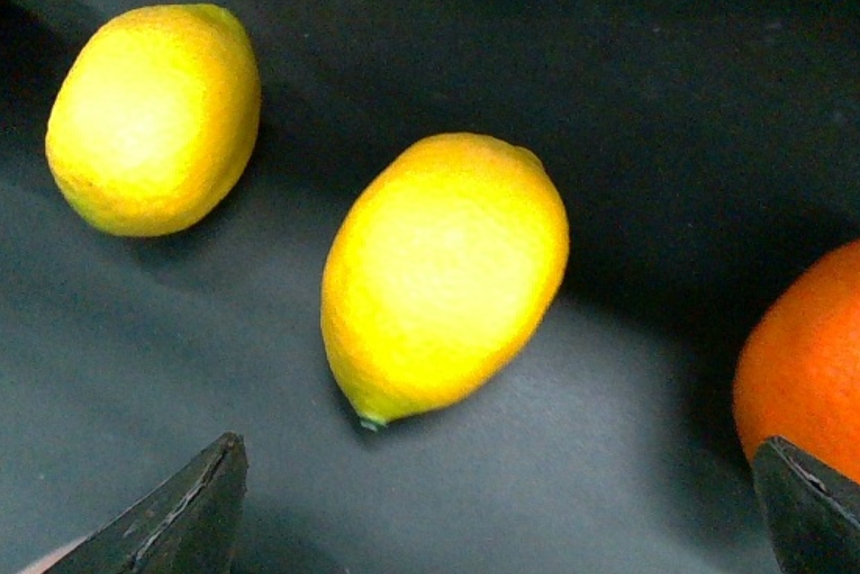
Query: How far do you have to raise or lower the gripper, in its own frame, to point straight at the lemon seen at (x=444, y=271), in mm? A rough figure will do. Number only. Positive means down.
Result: -4
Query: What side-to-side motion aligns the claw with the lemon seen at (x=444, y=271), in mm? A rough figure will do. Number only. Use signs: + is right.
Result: -8
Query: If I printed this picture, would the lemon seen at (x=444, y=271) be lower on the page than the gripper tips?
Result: no
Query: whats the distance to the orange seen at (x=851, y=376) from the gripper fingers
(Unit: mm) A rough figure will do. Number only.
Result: 89
